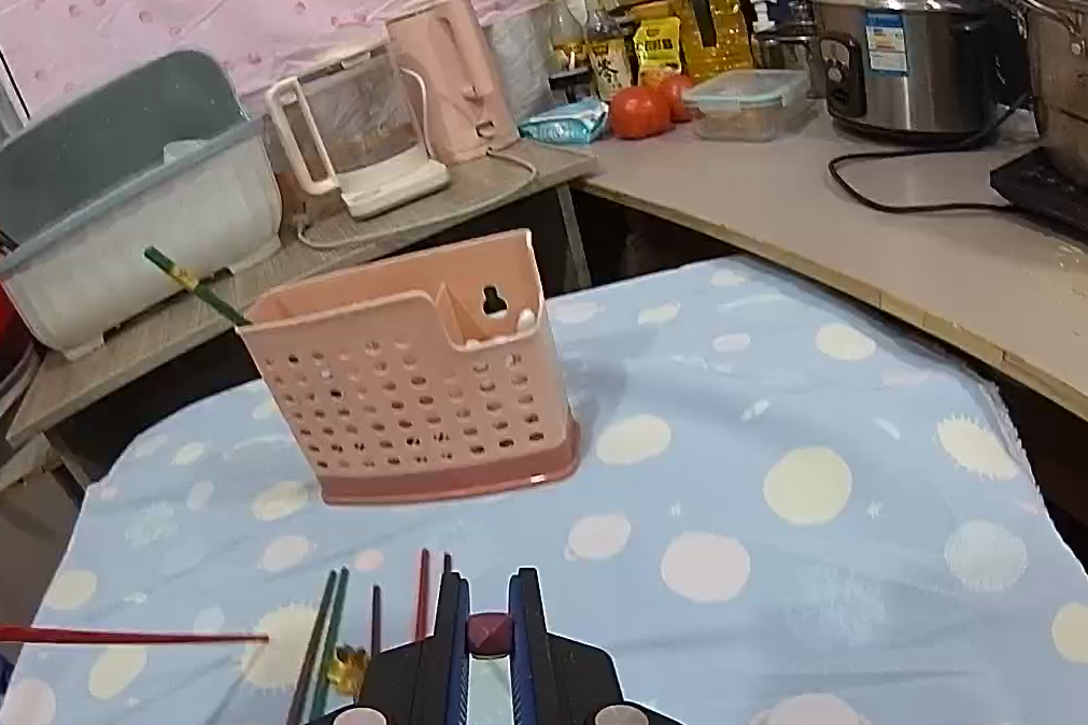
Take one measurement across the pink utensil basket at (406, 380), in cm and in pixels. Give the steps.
Physical size ~ 16.0 cm
Edge pixels: (380, 261), (437, 498)
Apparent size = sqrt((437 - 380)**2 + (498 - 261)**2) = 244 px
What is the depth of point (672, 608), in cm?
31.9
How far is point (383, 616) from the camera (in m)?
0.370
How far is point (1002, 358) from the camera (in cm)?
34.7
